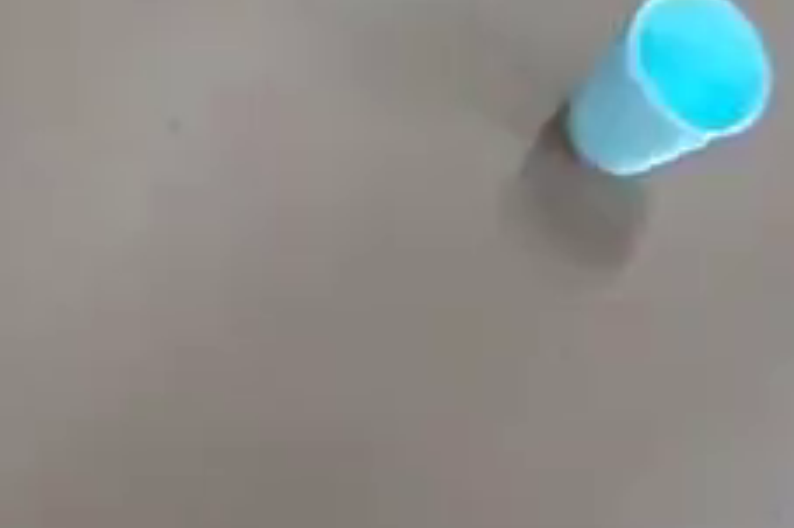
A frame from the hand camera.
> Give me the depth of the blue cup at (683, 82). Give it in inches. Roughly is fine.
28 in
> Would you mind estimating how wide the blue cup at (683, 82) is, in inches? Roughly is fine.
4 in
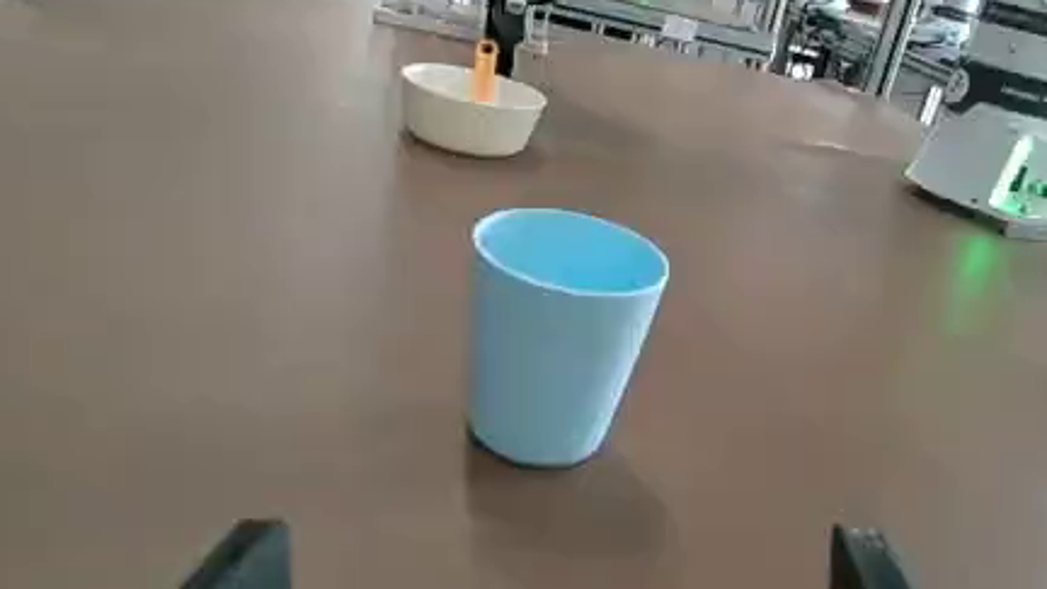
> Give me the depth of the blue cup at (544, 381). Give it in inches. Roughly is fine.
14 in
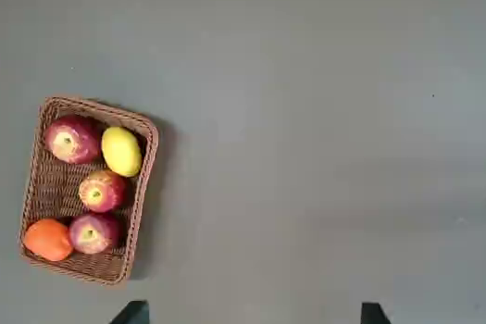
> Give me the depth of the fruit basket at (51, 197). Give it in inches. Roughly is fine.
24 in
